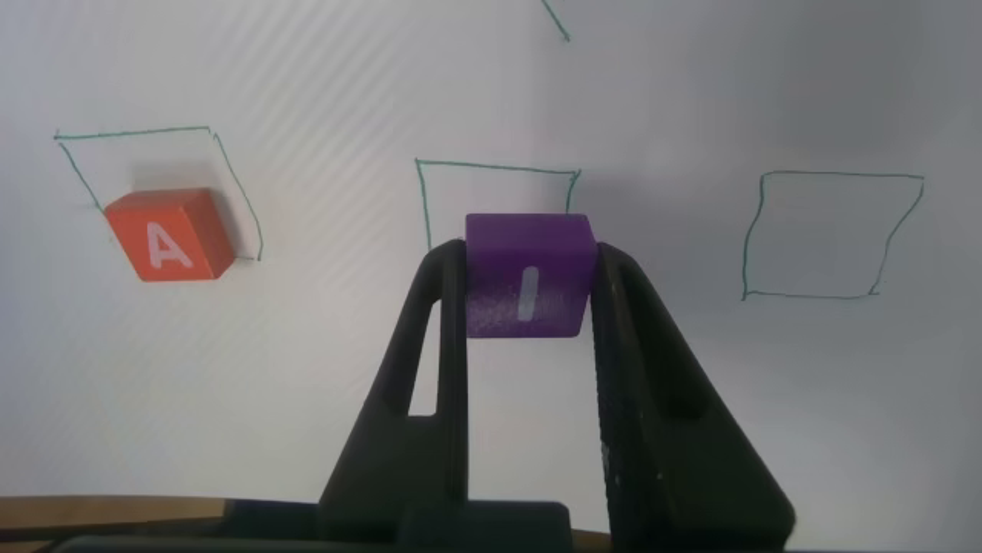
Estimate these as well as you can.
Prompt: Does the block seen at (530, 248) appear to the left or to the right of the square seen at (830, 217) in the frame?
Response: left

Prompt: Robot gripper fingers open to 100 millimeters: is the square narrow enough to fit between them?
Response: yes

